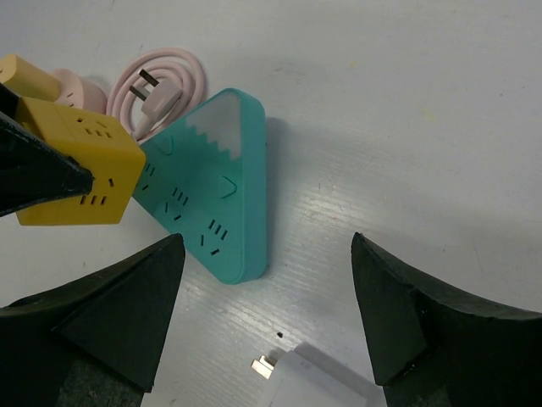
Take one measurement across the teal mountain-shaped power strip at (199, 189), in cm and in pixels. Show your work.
True span ≈ 11.0 cm
Edge pixels: (198, 107), (200, 262)
Span in pixels = √((200 - 198)² + (262 - 107)²) = 155 px
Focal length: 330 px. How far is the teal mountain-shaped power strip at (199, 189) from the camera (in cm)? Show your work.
Distance from the camera = focal length × true span / span in pixels = 330 × 11.0 / 155 = 23.4 cm
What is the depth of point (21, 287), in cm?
33.0
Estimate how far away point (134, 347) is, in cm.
10.0
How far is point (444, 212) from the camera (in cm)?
21.2
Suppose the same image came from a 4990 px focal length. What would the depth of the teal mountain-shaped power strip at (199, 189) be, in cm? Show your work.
Distance from the camera = focal length × true span / span in pixels = 4990 × 11.0 / 155 = 354.1 cm
